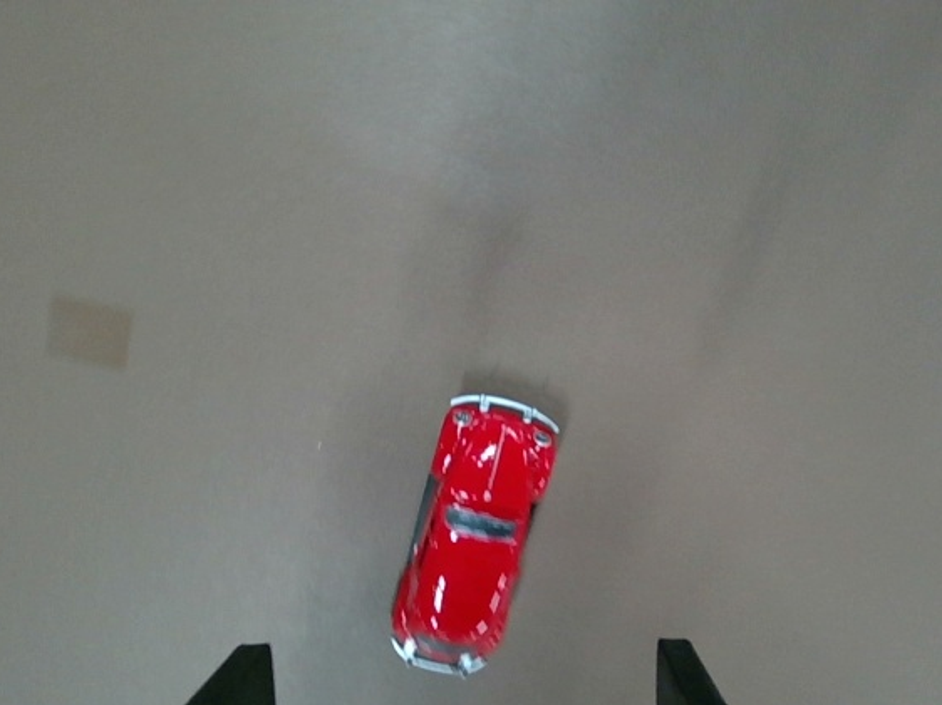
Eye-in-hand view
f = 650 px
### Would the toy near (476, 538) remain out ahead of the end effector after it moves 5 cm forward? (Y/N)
Y

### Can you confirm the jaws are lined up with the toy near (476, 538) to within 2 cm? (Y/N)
Y

